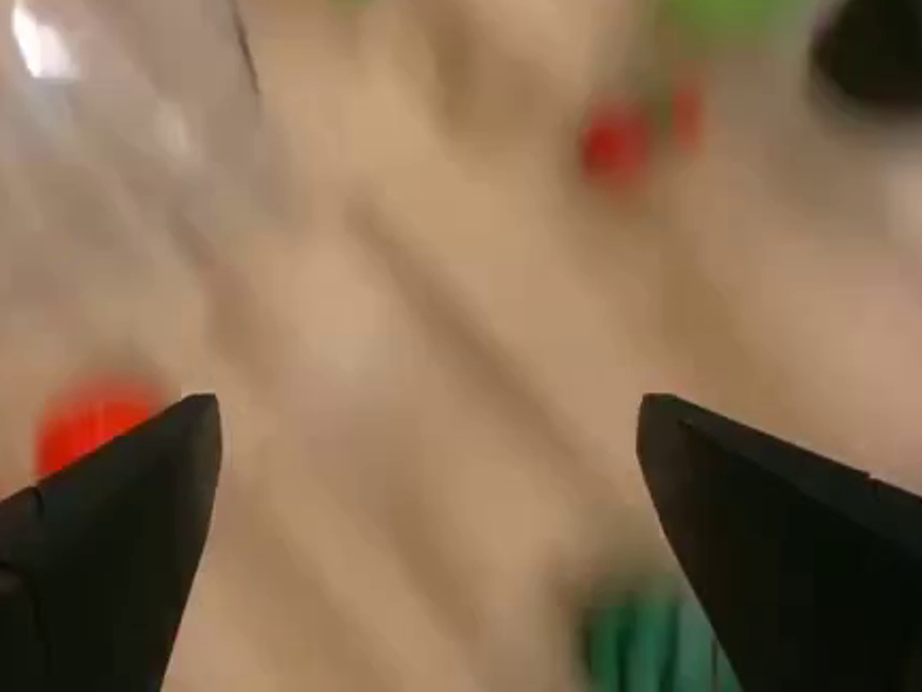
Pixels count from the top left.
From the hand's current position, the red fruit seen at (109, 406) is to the left.
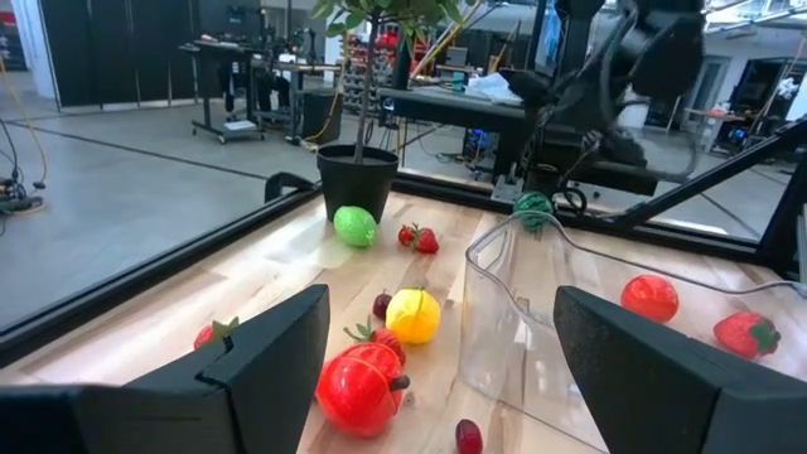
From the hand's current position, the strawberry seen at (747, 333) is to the right.
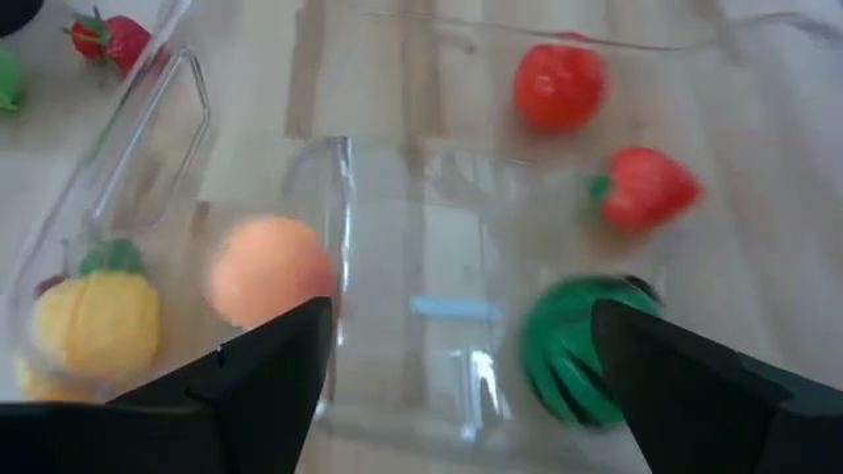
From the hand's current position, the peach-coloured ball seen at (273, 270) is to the left.
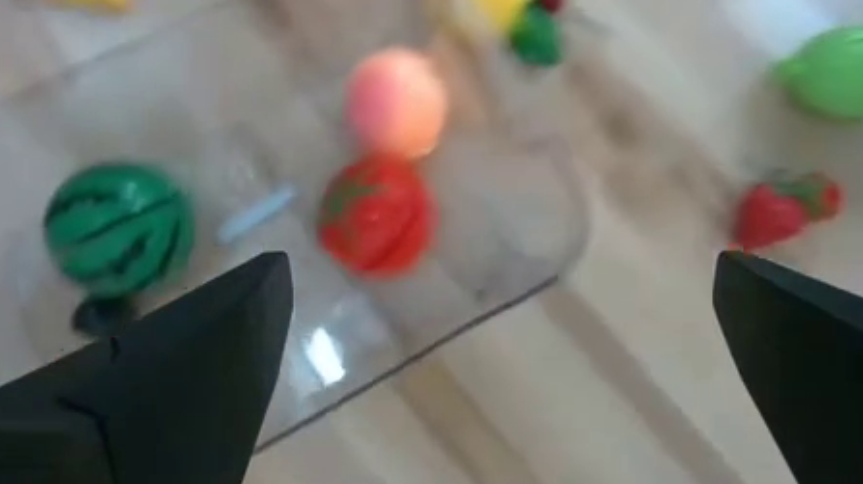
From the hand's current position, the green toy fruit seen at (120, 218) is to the left.
